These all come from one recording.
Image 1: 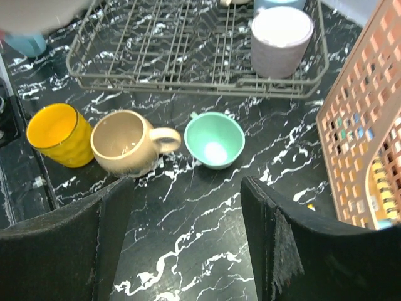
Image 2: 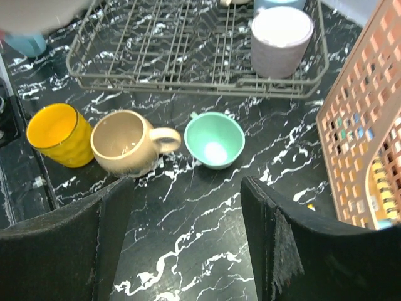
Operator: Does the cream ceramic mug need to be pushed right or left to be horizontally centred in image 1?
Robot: right
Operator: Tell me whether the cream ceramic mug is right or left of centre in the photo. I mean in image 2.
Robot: left
